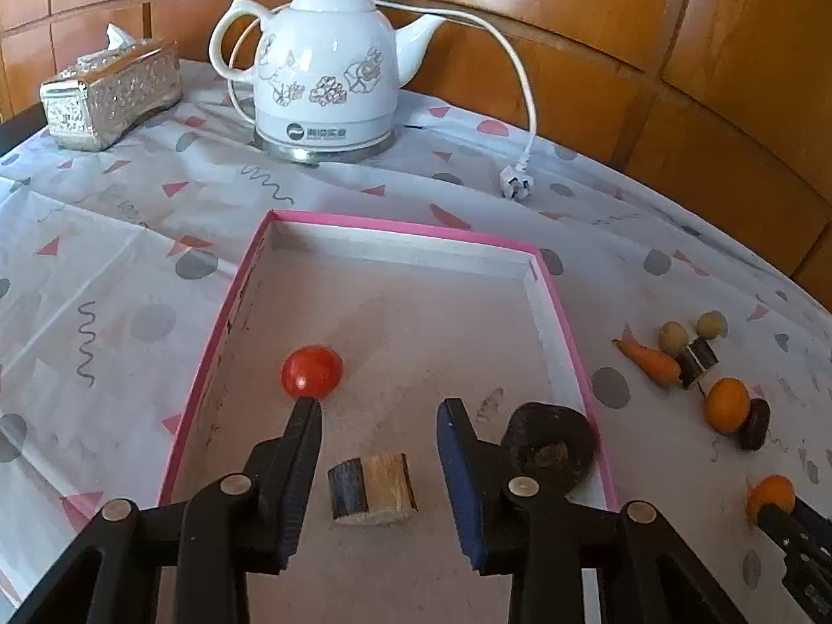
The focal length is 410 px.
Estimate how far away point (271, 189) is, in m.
0.306
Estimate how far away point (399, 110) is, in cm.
44.1
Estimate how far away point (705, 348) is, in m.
0.221
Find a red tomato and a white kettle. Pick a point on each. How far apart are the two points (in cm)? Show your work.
Red tomato: pixel (312, 369), depth ≈ 17.9 cm
White kettle: pixel (331, 66), depth ≈ 30.2 cm
Offset across the image ≈ 23.1 cm
Depth offset = 30.2 − 17.9 = 12.3 cm
Total distance = √(offset across the image² + depth offset²) = √(23.1² + 12.3²) = 26.2 cm
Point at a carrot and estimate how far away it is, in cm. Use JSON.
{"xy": [660, 366], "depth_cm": 22.6}
